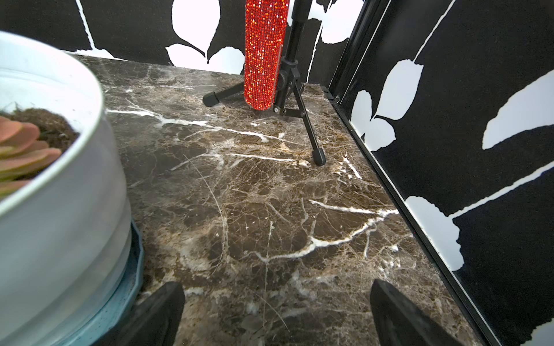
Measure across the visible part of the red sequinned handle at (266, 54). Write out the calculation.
Real span ≈ 3.6 cm
Endpoints: (245, 54), (280, 55)
Span in pixels = sqrt((280 - 245)^2 + (55 - 54)^2) = 35 px
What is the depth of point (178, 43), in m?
0.344
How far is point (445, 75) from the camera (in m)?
0.266
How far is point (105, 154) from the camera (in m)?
0.078
